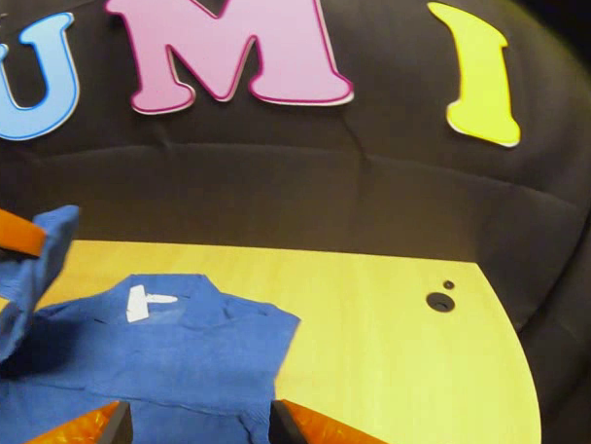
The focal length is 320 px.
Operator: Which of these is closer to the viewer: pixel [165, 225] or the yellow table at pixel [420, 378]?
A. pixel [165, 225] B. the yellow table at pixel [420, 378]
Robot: B
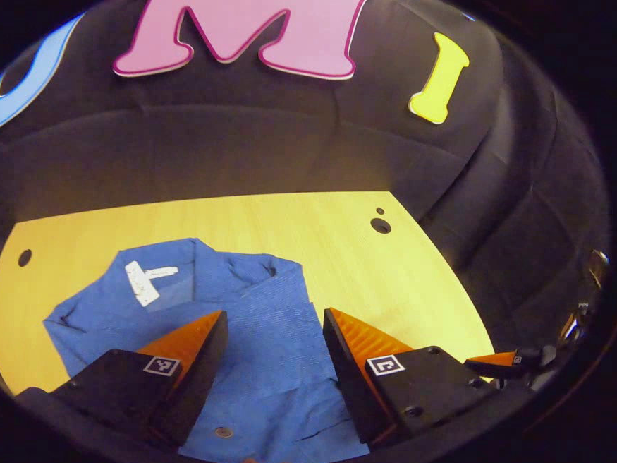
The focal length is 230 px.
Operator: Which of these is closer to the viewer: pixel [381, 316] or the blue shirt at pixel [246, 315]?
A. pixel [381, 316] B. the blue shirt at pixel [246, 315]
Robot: B
